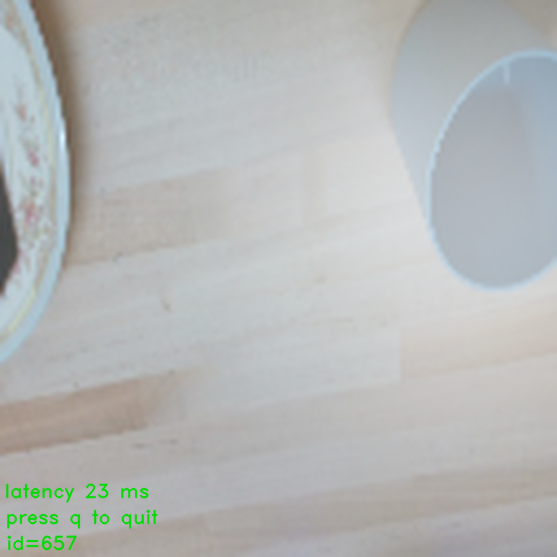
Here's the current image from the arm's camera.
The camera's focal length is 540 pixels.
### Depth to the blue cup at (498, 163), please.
30.4 cm

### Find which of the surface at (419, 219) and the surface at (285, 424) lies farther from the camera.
the surface at (285, 424)

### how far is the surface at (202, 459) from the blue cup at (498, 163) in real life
25.9 cm

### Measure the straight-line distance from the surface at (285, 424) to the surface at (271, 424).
1.0 cm

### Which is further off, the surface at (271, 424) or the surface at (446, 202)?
the surface at (271, 424)

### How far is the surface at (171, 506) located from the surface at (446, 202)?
27.7 cm

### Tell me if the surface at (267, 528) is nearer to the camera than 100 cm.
yes

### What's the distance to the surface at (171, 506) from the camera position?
42.7 cm

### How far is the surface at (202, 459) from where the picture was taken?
41.0 cm

